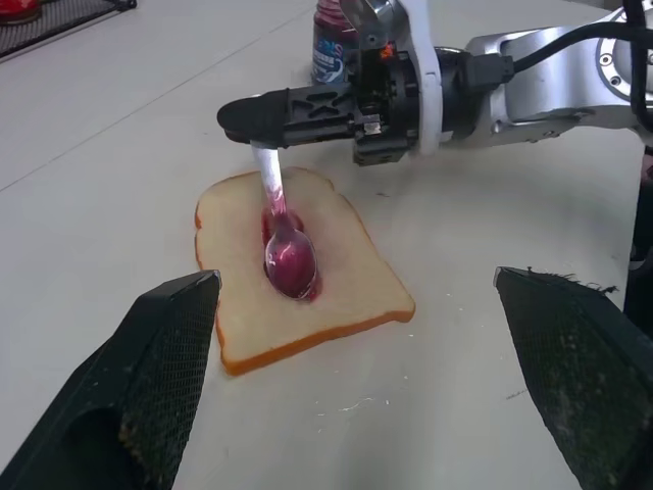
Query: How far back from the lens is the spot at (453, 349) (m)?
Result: Approximately 0.222 m
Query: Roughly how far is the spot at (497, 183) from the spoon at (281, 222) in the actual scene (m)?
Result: Approximately 0.176 m
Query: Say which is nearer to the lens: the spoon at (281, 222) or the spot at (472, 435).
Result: The spot at (472, 435)
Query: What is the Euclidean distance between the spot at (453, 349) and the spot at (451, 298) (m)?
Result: Approximately 0.033 m
